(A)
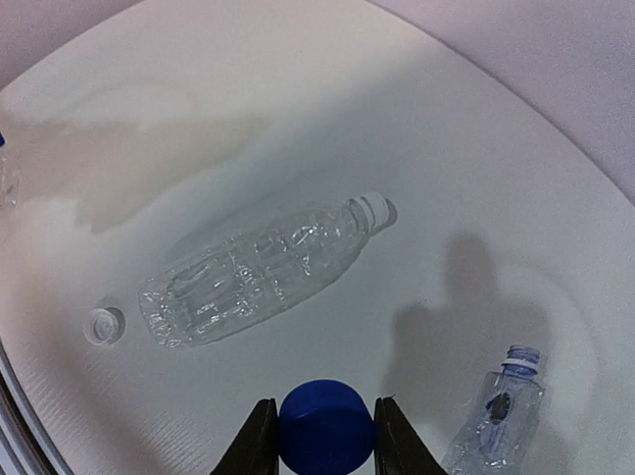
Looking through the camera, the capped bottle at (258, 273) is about 26.4 cm away.
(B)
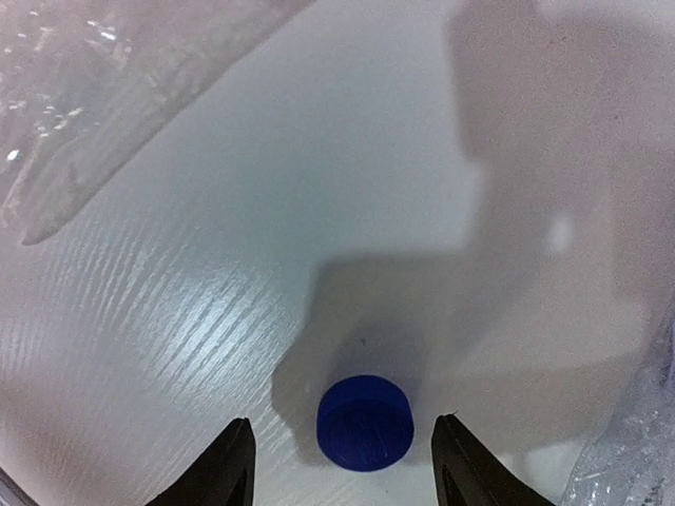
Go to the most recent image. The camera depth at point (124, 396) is 11.1 cm.
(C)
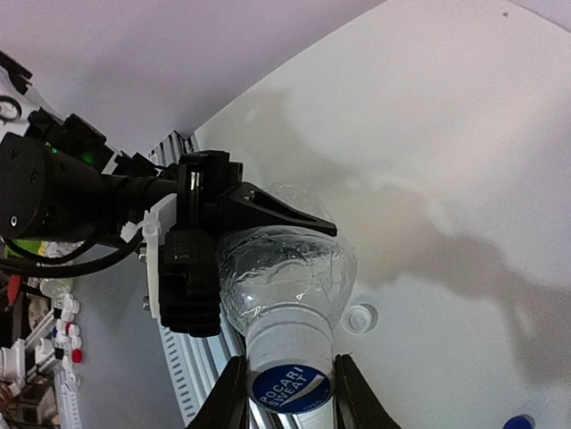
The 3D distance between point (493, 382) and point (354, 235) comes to 23.0 cm.
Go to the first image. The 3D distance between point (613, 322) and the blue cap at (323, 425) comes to 40.0 cm.
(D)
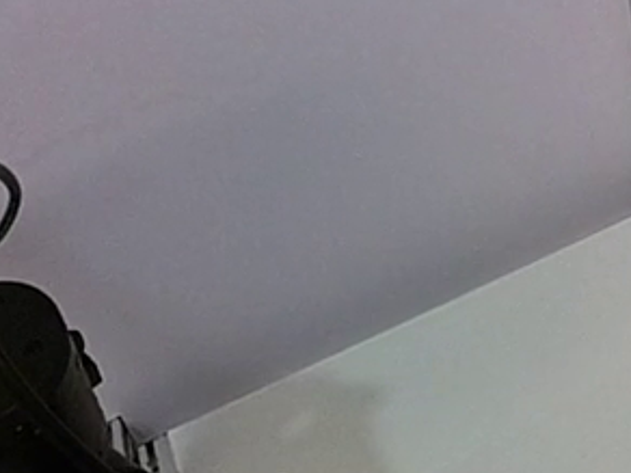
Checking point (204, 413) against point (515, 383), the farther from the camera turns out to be point (204, 413).
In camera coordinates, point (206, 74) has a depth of 68.3 cm.
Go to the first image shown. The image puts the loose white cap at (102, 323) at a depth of 25.9 cm.
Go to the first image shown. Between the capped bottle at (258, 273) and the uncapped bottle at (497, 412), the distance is 23.4 cm.
